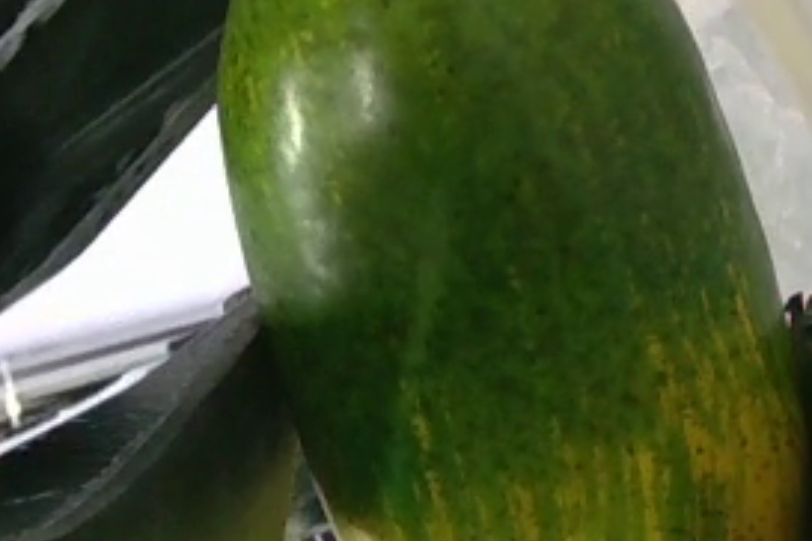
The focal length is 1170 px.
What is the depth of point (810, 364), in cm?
12.9
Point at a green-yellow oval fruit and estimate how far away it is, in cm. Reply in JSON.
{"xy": [498, 230], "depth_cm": 10.5}
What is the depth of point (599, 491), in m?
0.108
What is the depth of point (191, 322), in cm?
78.4
